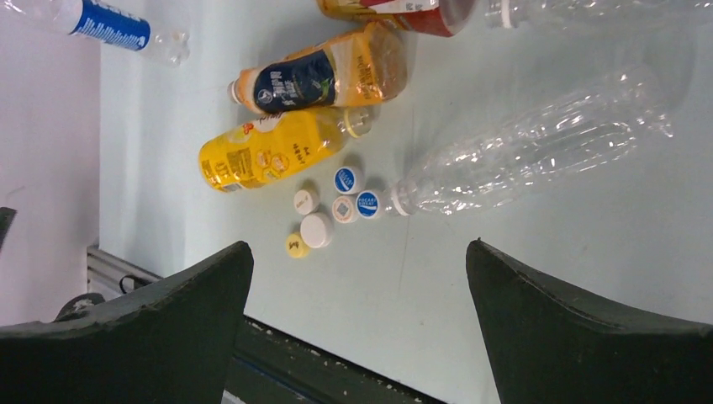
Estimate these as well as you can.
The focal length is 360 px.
Which object is larger in real-world size, the yellow bottle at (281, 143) or the dark-blue label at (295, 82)? yellow bottle
vertically in the picture, does the yellow cap at (298, 250) go down or up to reach the yellow bottle? up
how far and which way, in camera directions (left/right, up/down, forward/back), is the yellow bottle at (281, 143) from the dark-blue label at (295, 82)? In cm, please. 2.0 left; 5.7 down; 2.7 forward
